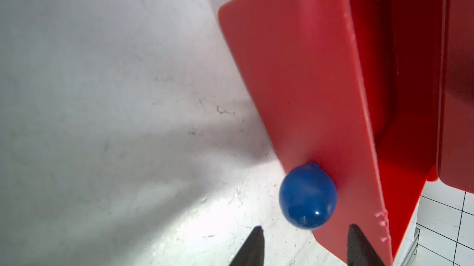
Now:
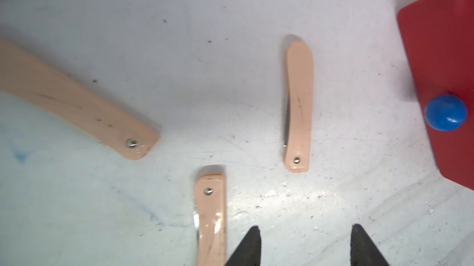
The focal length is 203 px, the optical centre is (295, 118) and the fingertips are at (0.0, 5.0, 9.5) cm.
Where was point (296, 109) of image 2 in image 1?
out of view
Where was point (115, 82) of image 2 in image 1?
out of view
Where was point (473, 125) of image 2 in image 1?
[343, 208]
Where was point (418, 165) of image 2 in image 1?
[287, 243]
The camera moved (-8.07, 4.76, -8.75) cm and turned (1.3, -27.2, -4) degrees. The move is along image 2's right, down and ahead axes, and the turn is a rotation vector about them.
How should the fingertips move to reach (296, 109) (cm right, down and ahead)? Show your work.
In image 1: out of view, so can't triangulate
Depth ≈ 16.1 cm
Right of the camera = (x - centre x) · depth / focal length = (296 - 295) · 16.1 / 203 = 0.1 cm
Down from the camera = (y - centre y) · depth / focal length = (109 - 118) · 16.1 / 203 = -0.7 cm
Offset = (right, down, depth) - fingertips = (0.1, -0.7, 16.1) - (0.0, 5.0, 9.5) = (0.1, -5.7, 6.6) cm
Would the fingertips close on that exact spot? no
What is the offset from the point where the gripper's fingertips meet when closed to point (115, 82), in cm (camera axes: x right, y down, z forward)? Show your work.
In image 1: out of view, so can't triangulate
Depth ≈ 12.7 cm
Right of the camera ≈ -11.4 cm
Down from the camera ≈ -2.1 cm
Offset = (right, down, depth) - fingertips = (-11.4, -2.1, 12.7) - (0.0, 5.0, 9.5) = (-11.4, -7.1, 3.2) cm
Would the fingertips close on that exact spot? no
